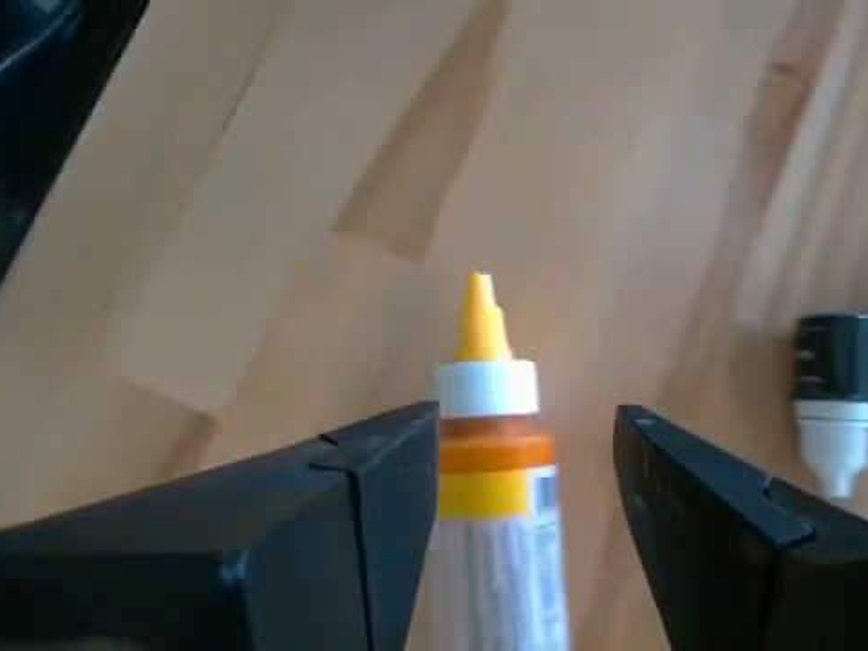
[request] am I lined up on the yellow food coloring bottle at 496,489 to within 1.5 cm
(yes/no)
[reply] no
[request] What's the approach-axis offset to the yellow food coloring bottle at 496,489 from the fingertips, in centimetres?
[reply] It's 2.0 cm.
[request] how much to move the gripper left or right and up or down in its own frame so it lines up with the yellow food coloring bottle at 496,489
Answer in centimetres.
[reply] Move the gripper 0.7 cm left and 2.9 cm down.
